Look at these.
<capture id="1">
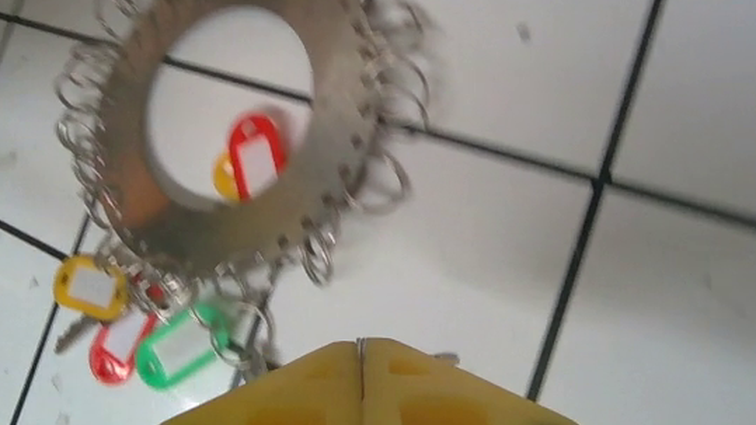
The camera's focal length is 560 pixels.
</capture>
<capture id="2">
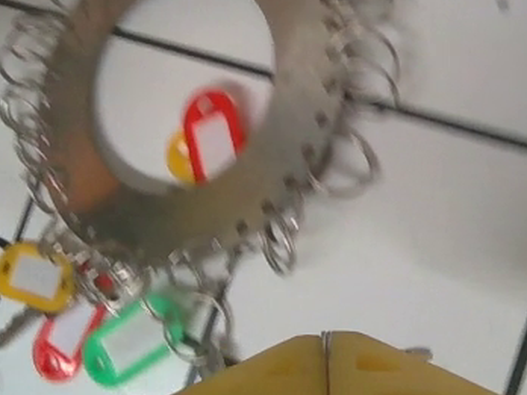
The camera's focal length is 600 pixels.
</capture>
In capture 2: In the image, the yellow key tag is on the left.
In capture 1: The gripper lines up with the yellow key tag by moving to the left.
